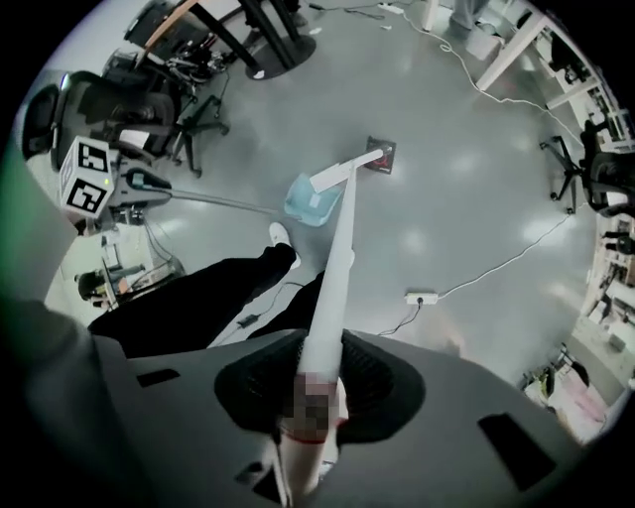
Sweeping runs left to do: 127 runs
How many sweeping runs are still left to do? 127 runs
How far from the camera would you say the white power strip at (x=420, y=297) is? roughly 76.1 cm
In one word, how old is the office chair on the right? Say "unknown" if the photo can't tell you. Unknown
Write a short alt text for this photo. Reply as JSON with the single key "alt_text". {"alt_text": "Fisheye view looking down at a grey floor being swept, with office chairs and cables around the room."}
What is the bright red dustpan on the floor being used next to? The dustpan is light blue, not red, and it's next to a white sweeping tool and a small dark item on the floor.
Of the spot at pixel (x=212, y=221) and the spot at pixel (x=413, y=126), which is a longer way from the camera? the spot at pixel (x=212, y=221)
